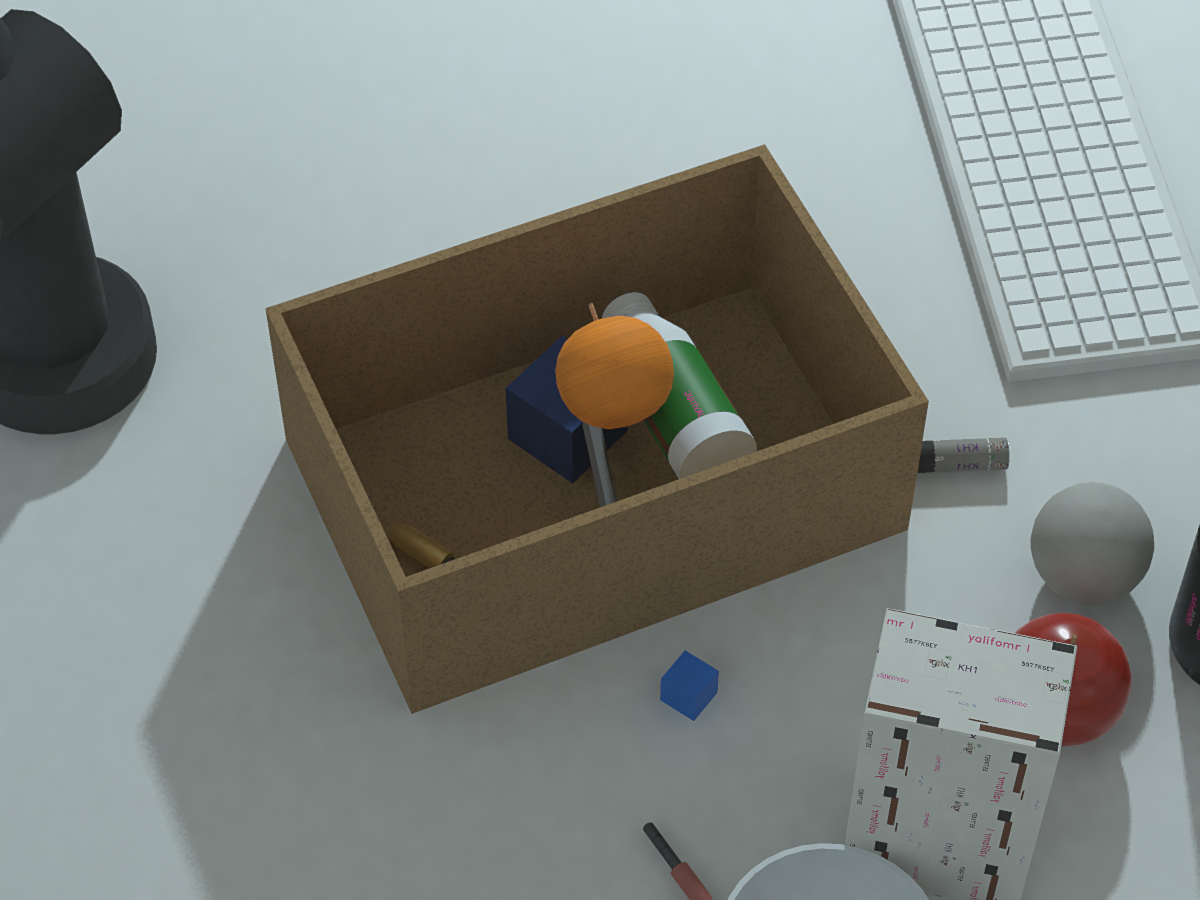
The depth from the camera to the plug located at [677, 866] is 1.4 m.
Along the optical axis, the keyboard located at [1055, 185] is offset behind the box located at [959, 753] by 0.4 m.
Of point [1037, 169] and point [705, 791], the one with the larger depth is point [1037, 169].
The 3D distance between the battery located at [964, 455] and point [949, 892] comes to 0.3 m.
